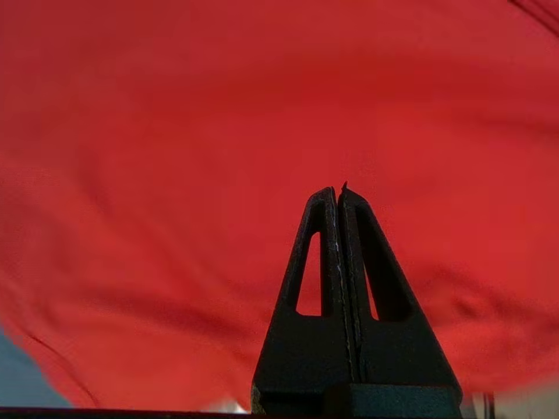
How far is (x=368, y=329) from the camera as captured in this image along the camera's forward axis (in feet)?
0.266

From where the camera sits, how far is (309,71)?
205 mm

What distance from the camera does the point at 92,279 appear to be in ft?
0.701

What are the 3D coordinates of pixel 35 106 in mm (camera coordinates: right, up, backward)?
(-120, 51, -193)

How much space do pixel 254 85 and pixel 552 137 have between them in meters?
0.190

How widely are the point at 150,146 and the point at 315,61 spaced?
0.098 metres

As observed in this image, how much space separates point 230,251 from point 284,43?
0.384 ft

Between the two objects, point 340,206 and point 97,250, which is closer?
point 340,206

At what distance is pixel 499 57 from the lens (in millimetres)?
216

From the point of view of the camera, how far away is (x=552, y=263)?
244 mm

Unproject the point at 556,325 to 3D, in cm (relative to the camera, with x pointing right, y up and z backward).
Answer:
(19.5, -8.2, -25.2)

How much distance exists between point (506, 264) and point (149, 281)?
224mm

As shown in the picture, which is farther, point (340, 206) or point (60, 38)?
point (60, 38)

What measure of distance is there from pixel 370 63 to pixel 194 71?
0.095 meters

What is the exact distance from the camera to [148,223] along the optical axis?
0.210 metres

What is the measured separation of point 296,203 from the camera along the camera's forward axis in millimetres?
216

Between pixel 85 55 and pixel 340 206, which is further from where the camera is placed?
pixel 85 55

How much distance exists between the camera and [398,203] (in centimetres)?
22.6

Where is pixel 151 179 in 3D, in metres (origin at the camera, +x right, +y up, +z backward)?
(-0.068, 0.016, -0.205)

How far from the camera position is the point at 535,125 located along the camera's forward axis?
0.228 m

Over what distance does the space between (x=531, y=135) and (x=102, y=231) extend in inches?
10.33
